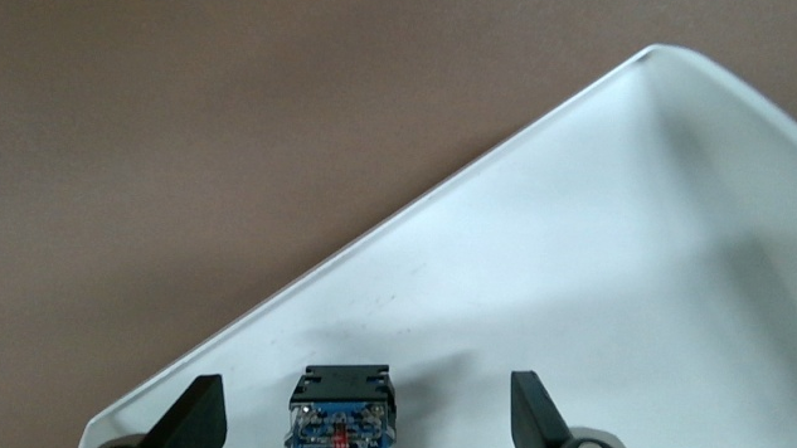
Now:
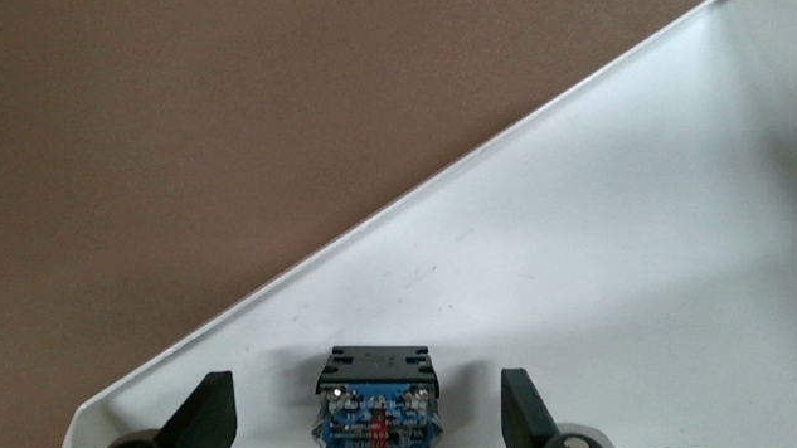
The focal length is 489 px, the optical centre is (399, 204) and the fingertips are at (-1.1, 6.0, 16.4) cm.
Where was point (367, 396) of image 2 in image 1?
[330, 413]
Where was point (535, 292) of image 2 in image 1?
[481, 317]
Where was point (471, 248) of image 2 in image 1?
[425, 280]
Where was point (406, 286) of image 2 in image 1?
[368, 313]
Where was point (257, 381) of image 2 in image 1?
[241, 397]
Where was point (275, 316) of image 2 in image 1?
[256, 340]
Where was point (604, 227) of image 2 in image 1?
[541, 259]
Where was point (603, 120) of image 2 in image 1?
[539, 165]
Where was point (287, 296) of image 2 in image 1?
[267, 322]
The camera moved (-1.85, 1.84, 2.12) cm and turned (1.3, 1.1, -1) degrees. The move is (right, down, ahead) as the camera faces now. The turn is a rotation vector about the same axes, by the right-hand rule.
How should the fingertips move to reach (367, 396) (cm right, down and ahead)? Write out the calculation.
In image 1: (330, 413)
Lens distortion: small
With the camera's turn undone = (330, 413) rotated by (-1.3, -1.1, 1) degrees = (316, 426)
Disparity in x = 316 - 367 = -51 px
Pixels from centre = 316 - 399 = -83 px
Depth = (focal length * move right - pixels from centre * move ahead) / disparity = (489 * (-1.85) - (-83) * 2.12) / (-51) = (-904.65 - (-175.96)) / (-51) = -728.69 / (-51) = 14.3 cm
Right of the camera = (x - centre x) * depth / focal length = (367 - 399) * 14.3 / 489 = -0.9 cm
Down from the camera = (y - centre y) * depth / focal length = (396 - 204) * 14.3 / 489 = 5.6 cm
From the fingertips = (right, down, depth) - fingertips = (-0.9, 5.6, 14.3) - (-1.1, 6.0, 16.4) = (0.2, -0.4, -2.1) cm
If I closed now, would that point be between the fingertips? yes
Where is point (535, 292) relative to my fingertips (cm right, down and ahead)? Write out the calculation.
In image 1: (481, 317)
Lens distortion: small
With the camera's turn undone = (481, 317) rotated by (-1.3, -1.1, 1) degrees = (470, 330)
Disparity in x = 470 - 535 = -65 px
Pixels from centre = 470 - 399 = 71 px
Depth = (focal length * move right - pixels from centre * move ahead) / disparity = (489 * (-1.85) - 71 * 2.12) / (-65) = (-904.65 - 150.52) / (-65) = -1055.17 / (-65) = 16.2 cm
Right of the camera = (x - centre x) * depth / focal length = (535 - 399) * 16.2 / 489 = 4.5 cm
Down from the camera = (y - centre y) * depth / focal length = (292 - 204) * 16.2 / 489 = 2.9 cm
From the fingertips = (right, down, depth) - fingertips = (4.5, 2.9, 16.2) - (-1.1, 6.0, 16.4) = (5.6, -3.1, -0.2) cm
If I closed now, would that point be between the fingertips? no
